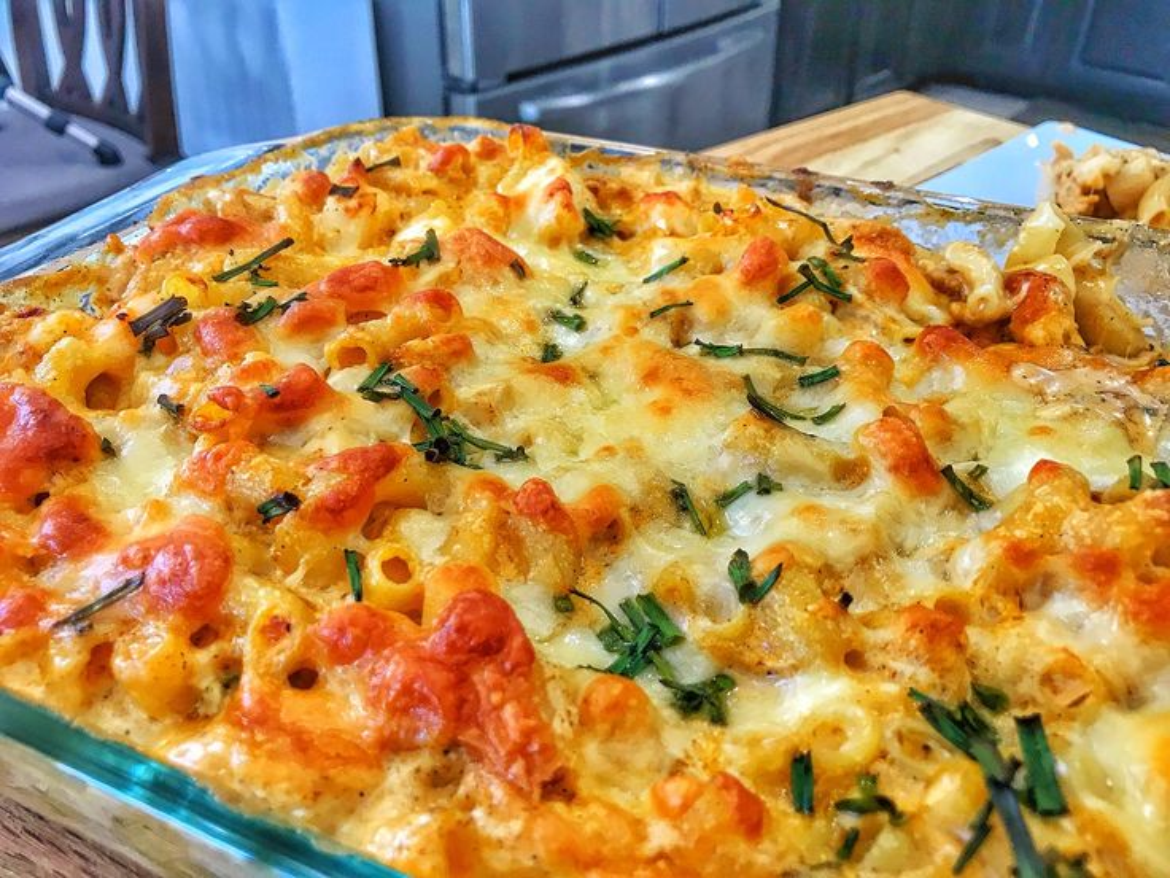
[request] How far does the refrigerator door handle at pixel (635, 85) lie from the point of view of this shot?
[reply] 380 cm
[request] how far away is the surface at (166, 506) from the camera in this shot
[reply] 142 cm
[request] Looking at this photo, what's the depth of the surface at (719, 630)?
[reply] 135 cm
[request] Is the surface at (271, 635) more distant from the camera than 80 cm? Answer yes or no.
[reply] Yes
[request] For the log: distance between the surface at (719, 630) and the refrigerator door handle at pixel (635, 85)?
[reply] 263 cm
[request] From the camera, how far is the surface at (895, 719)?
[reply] 128 cm
